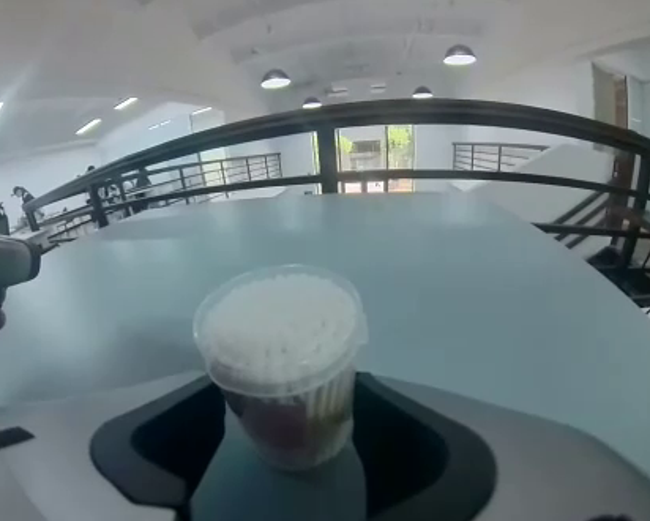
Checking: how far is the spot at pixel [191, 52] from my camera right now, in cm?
approx. 314.6 cm
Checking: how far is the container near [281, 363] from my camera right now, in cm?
approx. 6.5 cm
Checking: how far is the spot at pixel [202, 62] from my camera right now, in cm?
approx. 346.0 cm
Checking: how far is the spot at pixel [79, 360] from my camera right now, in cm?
approx. 14.3 cm
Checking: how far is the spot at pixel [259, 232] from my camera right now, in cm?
approx. 44.2 cm
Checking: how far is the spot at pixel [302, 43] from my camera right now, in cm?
approx. 389.7 cm
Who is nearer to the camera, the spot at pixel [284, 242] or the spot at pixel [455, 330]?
the spot at pixel [455, 330]
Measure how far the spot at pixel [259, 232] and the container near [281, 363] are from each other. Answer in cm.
approx. 40.2 cm
